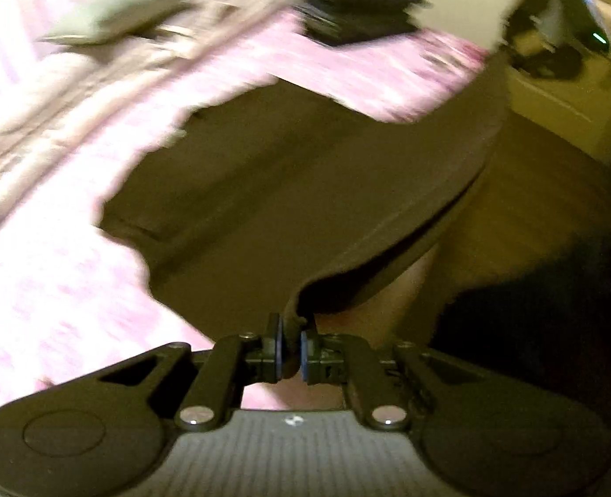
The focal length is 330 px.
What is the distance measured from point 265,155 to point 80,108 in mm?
512

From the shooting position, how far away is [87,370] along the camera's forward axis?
33.1 centimetres

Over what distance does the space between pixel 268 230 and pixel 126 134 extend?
467 millimetres

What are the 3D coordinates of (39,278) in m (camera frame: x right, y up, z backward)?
(-0.450, -0.055, -0.417)

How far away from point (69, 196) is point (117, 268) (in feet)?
0.873

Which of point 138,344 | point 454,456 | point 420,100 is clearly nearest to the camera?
point 454,456

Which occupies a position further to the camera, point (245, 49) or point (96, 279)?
point (245, 49)

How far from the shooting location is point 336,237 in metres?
0.421

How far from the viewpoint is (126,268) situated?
419mm

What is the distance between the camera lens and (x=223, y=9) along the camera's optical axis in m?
0.807

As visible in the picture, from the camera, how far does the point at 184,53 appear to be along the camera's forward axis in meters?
0.746

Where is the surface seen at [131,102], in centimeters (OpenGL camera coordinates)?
(-44.5, 37.2, -69.4)

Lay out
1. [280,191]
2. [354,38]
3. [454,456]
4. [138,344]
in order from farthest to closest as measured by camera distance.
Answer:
[354,38]
[280,191]
[138,344]
[454,456]

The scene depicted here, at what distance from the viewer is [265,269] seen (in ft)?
1.324

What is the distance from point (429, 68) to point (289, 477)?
920mm

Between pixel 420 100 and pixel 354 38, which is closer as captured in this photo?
pixel 420 100

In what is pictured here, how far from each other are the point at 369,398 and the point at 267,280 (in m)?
0.333

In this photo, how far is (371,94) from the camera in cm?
64.9

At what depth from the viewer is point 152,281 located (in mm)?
404

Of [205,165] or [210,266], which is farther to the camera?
[205,165]

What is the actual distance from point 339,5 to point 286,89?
1.261 feet

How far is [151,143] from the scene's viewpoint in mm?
595

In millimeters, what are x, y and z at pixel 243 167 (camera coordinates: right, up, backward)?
(-100, 130, -511)
